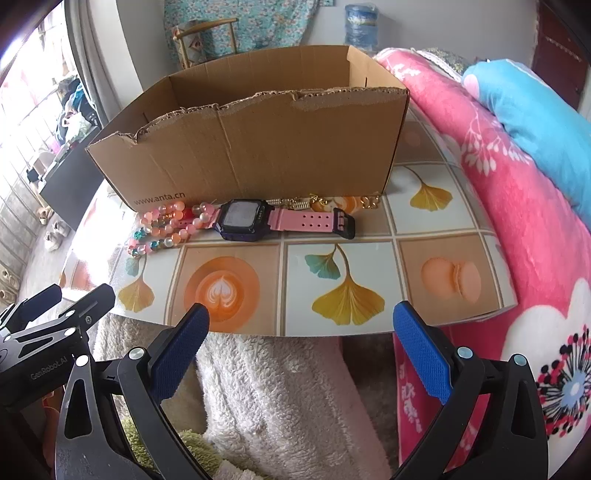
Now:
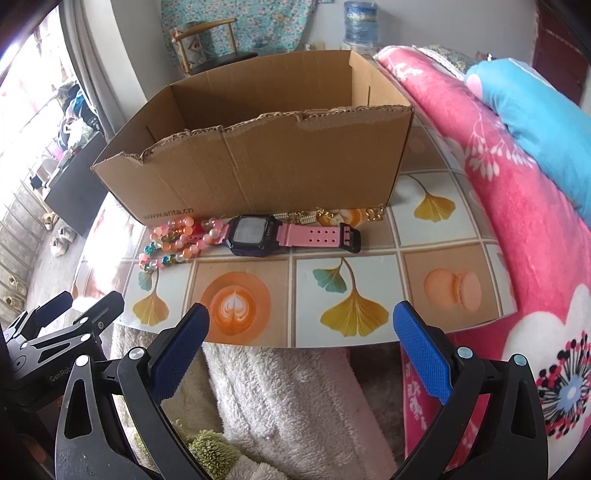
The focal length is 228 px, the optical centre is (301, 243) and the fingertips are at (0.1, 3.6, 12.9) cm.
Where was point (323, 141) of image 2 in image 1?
[318, 121]
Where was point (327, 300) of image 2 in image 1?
[320, 287]
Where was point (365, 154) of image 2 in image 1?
[360, 136]
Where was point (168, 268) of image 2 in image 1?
[156, 253]
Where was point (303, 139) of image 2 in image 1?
[297, 119]
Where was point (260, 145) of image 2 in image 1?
[254, 124]
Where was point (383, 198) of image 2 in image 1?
[378, 186]
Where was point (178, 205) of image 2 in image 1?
[170, 189]
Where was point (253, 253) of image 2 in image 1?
[244, 238]
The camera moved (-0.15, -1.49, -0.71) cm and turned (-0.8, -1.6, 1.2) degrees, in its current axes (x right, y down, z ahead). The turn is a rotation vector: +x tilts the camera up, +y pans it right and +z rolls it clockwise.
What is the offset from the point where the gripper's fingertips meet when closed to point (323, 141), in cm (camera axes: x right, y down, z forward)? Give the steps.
Same point in image 1: (318, 121)
Lens distortion: too large to triangulate
Depth ≈ 14.6 cm
Right of the camera ≈ 1.5 cm
Down from the camera ≈ -7.1 cm
From the fingertips = (right, down, depth) - fingertips = (1.5, -7.1, 14.6) - (0.1, 3.6, 12.9) = (1.4, -10.7, 1.7) cm
Would the fingertips close on that exact spot? no
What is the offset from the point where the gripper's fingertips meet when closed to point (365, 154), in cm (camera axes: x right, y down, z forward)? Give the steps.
Same point in image 1: (360, 136)
Lens distortion: too large to triangulate
Depth ≈ 15.5 cm
Right of the camera ≈ 4.7 cm
Down from the camera ≈ -6.6 cm
From the fingertips = (right, down, depth) - fingertips = (4.7, -6.6, 15.5) - (0.1, 3.6, 12.9) = (4.6, -10.2, 2.6) cm
Would the fingertips close on that exact spot? no
